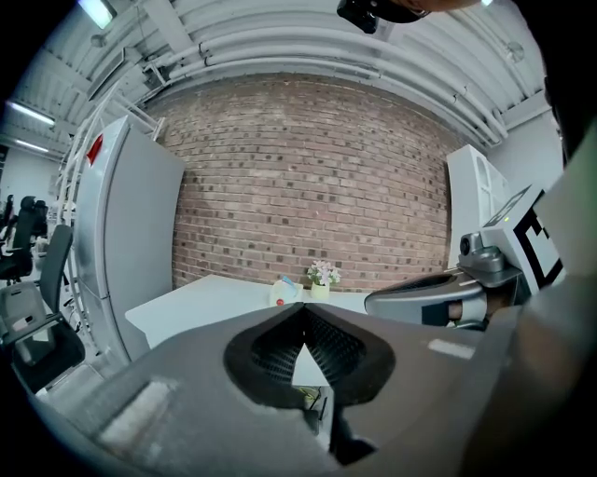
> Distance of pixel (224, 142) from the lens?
~81.4cm
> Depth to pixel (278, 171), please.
~82.7cm
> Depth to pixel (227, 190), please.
~82.4cm
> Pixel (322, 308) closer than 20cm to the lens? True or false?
true
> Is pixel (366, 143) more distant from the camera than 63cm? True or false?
true
